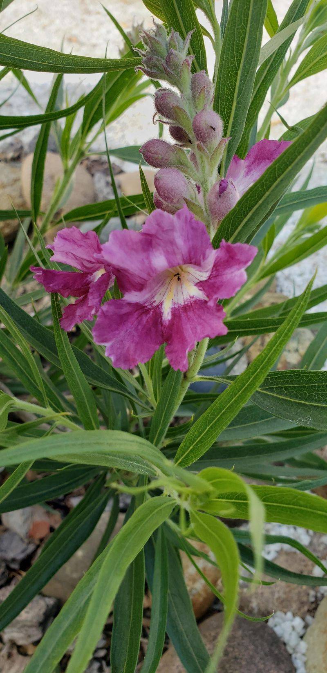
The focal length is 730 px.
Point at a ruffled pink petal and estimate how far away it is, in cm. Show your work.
Pixel: (157, 247)
Edges: (109, 264), (206, 232)
Size in the image = √((206 − 109)² + (264 − 232)²) = 102 px
True size ≈ 2.9 cm
Distance from the camera = focal length × true size ÷ size in the image = 730 × 2.9 ÷ 102 = 20.8 cm
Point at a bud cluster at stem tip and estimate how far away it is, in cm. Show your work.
Pixel: (186, 133)
Edges: (161, 25), (212, 233)
Size in the image = √((212 − 161)² + (233 − 25)²) = 214 px
True size ≈ 6.7 cm
Distance from the camera = focal length × true size ÷ size in the image = 730 × 6.7 ÷ 214 = 22.9 cm
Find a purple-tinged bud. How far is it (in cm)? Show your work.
Pixel: (222, 199)
Edges: (214, 222), (229, 180)
Size in the image = √((229 − 214)² + (222 − 180)²) = 45 px
True size ≈ 1.4 cm
Distance from the camera = focal length × true size ÷ size in the image = 730 × 1.4 ÷ 45 = 22.7 cm
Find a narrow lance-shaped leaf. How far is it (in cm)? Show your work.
Pixel: (238, 391)
Edges: (180, 463), (312, 281)
Size in the image = √((312 − 180)² + (463 − 281)²) = 225 px
True size ≈ 7.4 cm
Distance from the camera = focal length × true size ÷ size in the image = 730 × 7.4 ÷ 225 = 24.0 cm
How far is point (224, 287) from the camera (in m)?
0.20
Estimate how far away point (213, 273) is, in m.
0.21
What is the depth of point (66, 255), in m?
0.23
